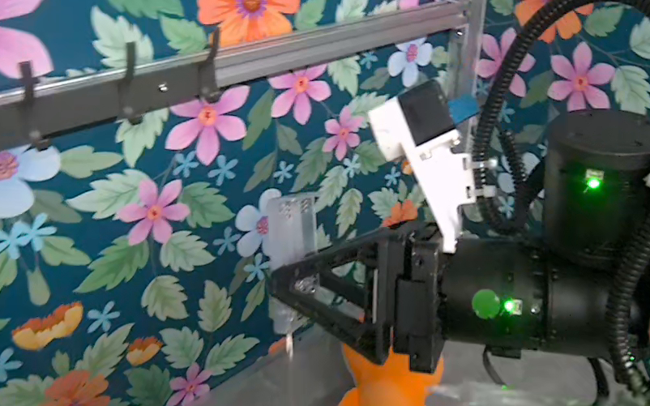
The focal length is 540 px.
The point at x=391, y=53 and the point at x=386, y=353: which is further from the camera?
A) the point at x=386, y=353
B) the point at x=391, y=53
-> B) the point at x=391, y=53
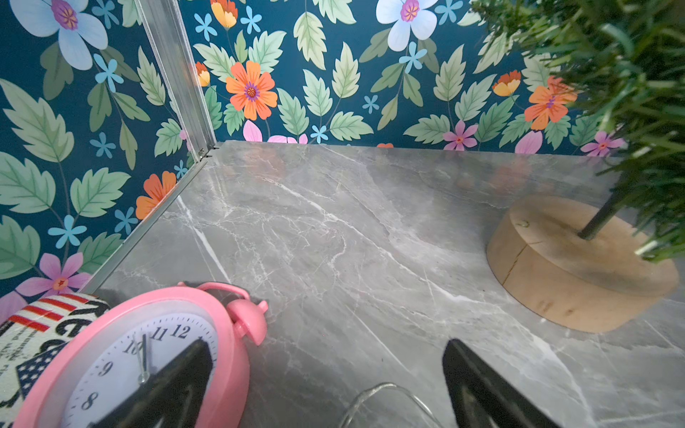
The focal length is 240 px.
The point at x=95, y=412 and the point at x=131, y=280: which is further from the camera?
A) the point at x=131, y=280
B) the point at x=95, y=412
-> A) the point at x=131, y=280
